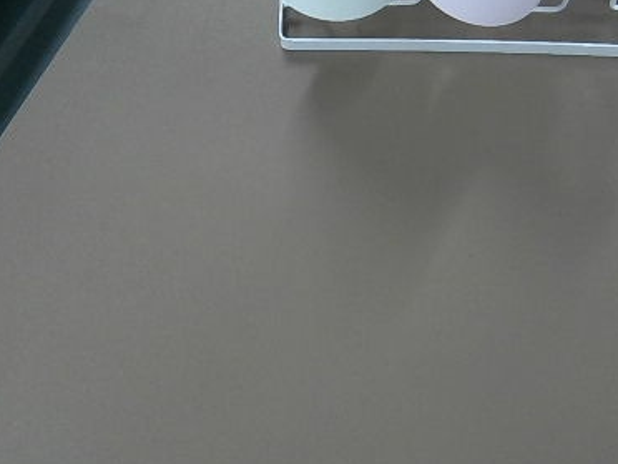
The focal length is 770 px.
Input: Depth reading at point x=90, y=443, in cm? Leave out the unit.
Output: 43.2
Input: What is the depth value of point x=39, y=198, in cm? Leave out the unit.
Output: 45.9
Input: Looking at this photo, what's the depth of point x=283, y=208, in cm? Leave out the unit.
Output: 45.5
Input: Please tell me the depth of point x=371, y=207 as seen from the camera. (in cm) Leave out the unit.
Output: 45.4
